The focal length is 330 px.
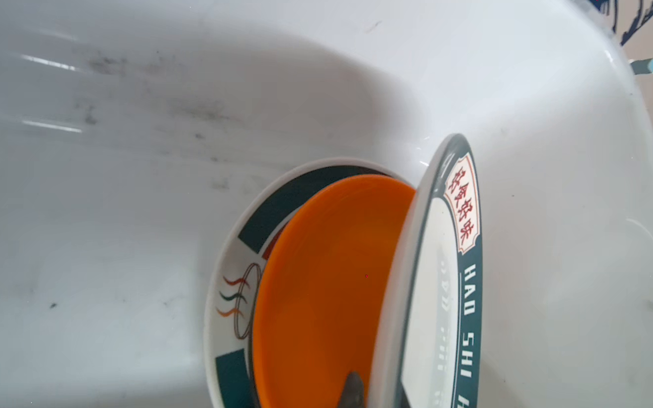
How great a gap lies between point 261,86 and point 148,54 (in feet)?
0.177

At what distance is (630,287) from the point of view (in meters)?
0.160

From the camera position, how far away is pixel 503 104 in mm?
210

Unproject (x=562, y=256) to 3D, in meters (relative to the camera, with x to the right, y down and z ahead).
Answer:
(0.148, 0.031, 0.192)

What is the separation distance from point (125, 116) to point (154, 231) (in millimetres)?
56

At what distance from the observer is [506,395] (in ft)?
0.698

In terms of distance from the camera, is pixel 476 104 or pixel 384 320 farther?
pixel 476 104

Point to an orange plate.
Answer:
[324,299]

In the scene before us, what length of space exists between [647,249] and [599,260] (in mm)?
23

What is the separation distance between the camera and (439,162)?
111 millimetres

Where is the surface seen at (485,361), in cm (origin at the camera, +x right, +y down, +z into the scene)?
(11.5, 10.6, 22.9)

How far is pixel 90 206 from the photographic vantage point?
0.548 feet

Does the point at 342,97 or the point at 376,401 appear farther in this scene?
the point at 342,97

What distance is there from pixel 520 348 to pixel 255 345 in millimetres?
175

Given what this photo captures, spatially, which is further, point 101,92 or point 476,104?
point 476,104

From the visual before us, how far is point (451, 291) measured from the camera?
0.154m

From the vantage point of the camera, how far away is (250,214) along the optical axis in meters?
0.180

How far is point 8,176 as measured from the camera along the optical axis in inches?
6.20
